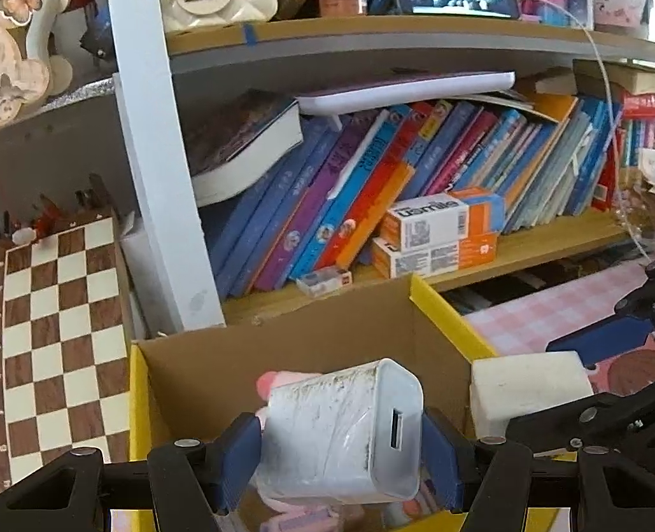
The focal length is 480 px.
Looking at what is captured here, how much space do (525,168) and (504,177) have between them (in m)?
0.034

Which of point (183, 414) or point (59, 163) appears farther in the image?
point (59, 163)

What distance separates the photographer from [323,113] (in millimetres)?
398

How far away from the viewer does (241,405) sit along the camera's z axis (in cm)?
38.9

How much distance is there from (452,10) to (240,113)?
26.4 centimetres

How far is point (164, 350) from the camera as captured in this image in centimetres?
35.0

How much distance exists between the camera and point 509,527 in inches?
2.42

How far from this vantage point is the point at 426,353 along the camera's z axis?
397 mm

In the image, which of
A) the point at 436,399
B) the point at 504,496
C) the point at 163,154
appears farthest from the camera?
the point at 436,399

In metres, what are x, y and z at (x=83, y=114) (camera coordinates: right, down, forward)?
(-0.339, -0.216, 0.579)

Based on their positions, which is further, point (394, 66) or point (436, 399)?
point (394, 66)

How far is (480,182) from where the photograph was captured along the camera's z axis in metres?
0.574

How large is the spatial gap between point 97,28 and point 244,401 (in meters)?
0.363

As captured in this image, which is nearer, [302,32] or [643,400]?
[643,400]

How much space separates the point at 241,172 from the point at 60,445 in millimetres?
289

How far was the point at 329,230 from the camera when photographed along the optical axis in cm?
53.9

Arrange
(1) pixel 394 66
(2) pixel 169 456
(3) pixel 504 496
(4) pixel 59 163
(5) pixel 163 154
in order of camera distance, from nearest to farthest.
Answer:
(3) pixel 504 496, (2) pixel 169 456, (5) pixel 163 154, (4) pixel 59 163, (1) pixel 394 66

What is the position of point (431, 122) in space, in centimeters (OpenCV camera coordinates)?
(12.0, -17.0, 53.3)

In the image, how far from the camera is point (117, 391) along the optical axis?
0.346 m

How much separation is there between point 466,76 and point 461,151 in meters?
0.150

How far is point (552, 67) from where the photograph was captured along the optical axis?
691 mm

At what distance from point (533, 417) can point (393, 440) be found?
74 mm

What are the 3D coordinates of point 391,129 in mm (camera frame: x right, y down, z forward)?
(70, -154, 516)
